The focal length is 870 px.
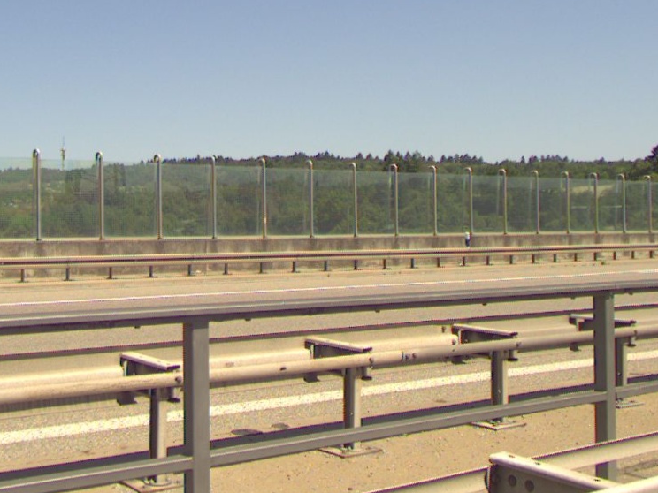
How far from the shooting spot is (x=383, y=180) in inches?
1299

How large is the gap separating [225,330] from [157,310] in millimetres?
3140

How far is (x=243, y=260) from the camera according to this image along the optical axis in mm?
28409

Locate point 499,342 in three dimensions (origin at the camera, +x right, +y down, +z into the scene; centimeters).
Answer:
(110, 60, 616)

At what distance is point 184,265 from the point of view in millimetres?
25757

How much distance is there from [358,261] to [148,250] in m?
8.50

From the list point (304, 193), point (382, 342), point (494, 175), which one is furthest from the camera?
point (494, 175)

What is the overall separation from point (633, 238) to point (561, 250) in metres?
3.77

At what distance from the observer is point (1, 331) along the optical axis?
11086 millimetres

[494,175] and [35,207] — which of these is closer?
[35,207]

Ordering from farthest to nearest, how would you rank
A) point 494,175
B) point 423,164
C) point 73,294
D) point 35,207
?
1. point 494,175
2. point 423,164
3. point 35,207
4. point 73,294

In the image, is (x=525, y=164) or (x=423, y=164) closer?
(x=423, y=164)

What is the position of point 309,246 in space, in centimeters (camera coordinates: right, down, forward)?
(-68, 1, 2864)

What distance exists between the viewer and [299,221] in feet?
100

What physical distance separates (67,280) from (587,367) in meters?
16.4

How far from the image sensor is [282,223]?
96.7 feet

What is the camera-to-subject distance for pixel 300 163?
30.3 m

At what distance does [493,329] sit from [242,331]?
5.61m

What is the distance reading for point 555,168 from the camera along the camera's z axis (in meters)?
39.6

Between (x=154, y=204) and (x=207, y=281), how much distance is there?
219 inches

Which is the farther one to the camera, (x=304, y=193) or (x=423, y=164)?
(x=423, y=164)

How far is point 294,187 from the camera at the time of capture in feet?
99.8

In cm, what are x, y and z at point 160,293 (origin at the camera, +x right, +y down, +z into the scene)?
(-345, 95, 1761)
